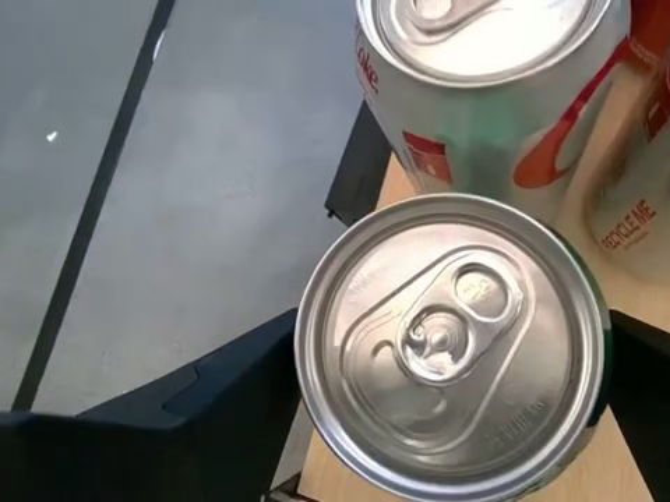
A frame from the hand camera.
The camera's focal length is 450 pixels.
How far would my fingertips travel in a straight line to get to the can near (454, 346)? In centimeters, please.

3.0 cm

